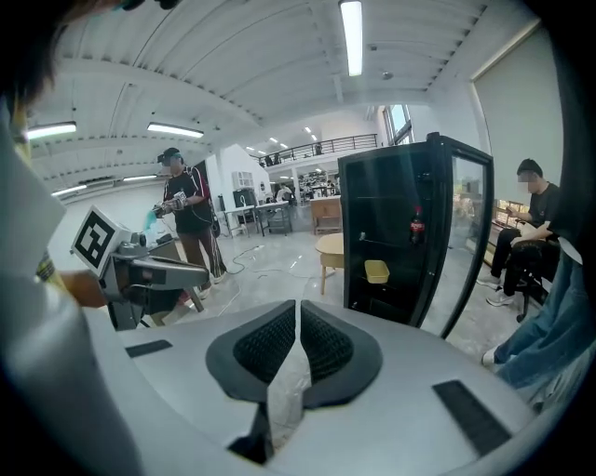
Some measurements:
[request] What's the camera depth reading for point <392, 217>? (Unit: inches) Round it.
[reply] 21
[request] How far is point <418, 306> from me, looking through this camera? (Unit: inches) Round it.
[reply] 15
[request] How much greater is the camera distance to point <248, 235> than to point <312, 298>? (Unit: inches) Round it.
[reply] 96
